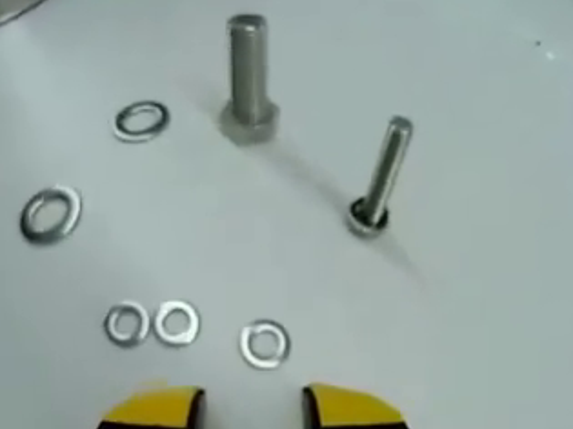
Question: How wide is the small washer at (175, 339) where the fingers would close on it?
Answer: around 1.9 cm

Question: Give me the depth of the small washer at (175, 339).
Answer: around 14.6 cm

